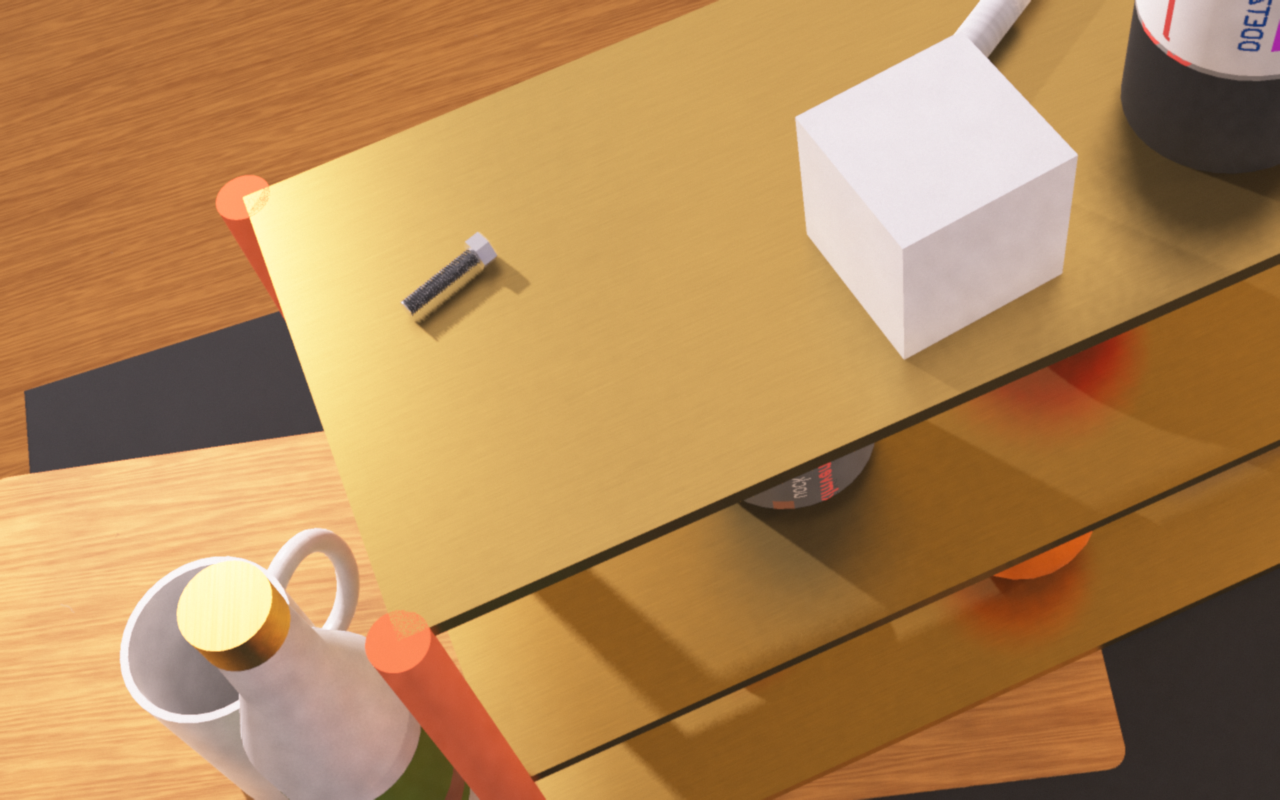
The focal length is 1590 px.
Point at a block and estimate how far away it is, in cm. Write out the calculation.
Location: (935, 192)
Edges: (877, 75), (1003, 305)
Size in the image = √((1003 − 877)² + (305 − 75)²) = 262 px
True size ≈ 7.4 cm
Depth = focal length × true size ÷ size in the image = 1590 × 7.4 ÷ 262 = 44.9 cm
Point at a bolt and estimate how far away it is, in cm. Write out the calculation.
Location: (452, 272)
Edges: (404, 309), (490, 242)
Size in the image = √((490 − 404)² + (309 − 242)²) = 109 px
True size ≈ 3.3 cm
Depth = focal length × true size ÷ size in the image = 1590 × 3.3 ÷ 109 = 48.1 cm
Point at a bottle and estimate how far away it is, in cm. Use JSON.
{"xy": [310, 697], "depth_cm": 52.1}
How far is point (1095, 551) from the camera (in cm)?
69.0
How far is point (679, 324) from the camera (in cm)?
46.6
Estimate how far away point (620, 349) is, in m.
0.47
